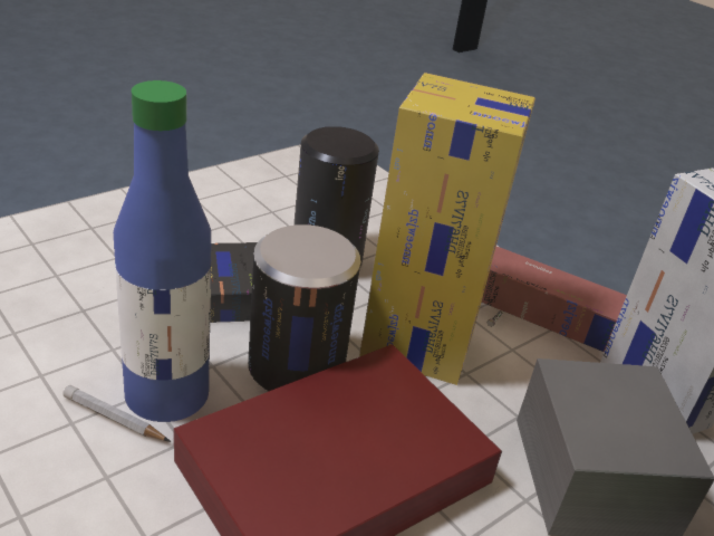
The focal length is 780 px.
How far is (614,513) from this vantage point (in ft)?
1.616

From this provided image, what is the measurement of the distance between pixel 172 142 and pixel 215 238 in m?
0.299

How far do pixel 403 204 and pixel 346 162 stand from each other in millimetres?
111

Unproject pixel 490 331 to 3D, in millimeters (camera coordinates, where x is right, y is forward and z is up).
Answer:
(113, 670, -54)

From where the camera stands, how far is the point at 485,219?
525mm

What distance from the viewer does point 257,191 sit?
814mm

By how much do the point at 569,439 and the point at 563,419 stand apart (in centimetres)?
1.7

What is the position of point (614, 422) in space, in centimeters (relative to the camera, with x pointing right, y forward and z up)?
(16.4, 50.5, -9.9)

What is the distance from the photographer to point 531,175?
2.708 meters

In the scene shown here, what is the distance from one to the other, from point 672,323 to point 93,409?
41.6cm

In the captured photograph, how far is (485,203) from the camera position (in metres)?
0.519

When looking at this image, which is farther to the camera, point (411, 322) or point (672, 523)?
point (411, 322)

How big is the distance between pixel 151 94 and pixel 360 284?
317 millimetres

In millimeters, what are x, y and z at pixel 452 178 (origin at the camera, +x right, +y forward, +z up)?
(63, 517, 59)

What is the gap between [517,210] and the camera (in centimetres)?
249.7

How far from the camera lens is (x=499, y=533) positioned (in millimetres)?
501

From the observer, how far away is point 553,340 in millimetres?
670

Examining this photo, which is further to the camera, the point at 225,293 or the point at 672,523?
the point at 225,293

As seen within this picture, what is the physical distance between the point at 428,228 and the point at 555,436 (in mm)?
160

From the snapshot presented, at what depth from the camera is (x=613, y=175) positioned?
9.128 ft
